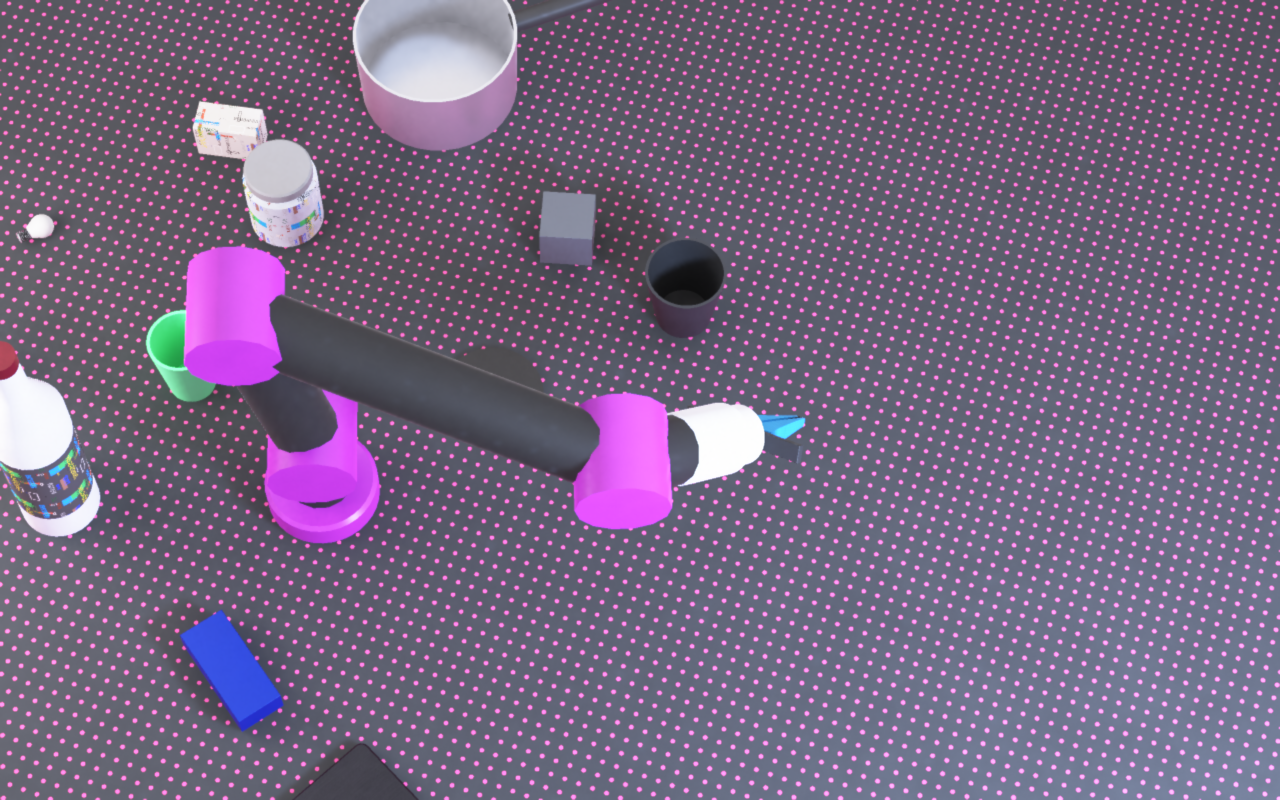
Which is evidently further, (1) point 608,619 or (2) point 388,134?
(2) point 388,134

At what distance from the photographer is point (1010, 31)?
9.232 ft

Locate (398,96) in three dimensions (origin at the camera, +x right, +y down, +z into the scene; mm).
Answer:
(-247, -310, 2650)

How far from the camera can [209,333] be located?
2174 mm

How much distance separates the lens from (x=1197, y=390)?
8.585 feet

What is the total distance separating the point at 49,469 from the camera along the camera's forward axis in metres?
2.400

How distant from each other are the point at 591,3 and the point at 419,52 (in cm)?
20.9

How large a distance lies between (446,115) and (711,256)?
0.319 metres

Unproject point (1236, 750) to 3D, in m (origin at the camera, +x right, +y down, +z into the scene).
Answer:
(0.562, 0.330, 2.443)

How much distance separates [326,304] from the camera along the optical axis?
264.5 cm

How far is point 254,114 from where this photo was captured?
2.691m

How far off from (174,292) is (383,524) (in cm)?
34.2

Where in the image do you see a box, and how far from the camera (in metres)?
(228, 130), 2.681 metres

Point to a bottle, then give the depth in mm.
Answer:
(42, 453), 2370 mm

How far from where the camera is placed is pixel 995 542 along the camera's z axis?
2.537 metres

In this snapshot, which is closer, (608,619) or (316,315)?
(316,315)

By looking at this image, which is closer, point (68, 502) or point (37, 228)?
point (68, 502)

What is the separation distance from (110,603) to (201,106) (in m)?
0.542

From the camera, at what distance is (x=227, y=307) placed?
218.2cm
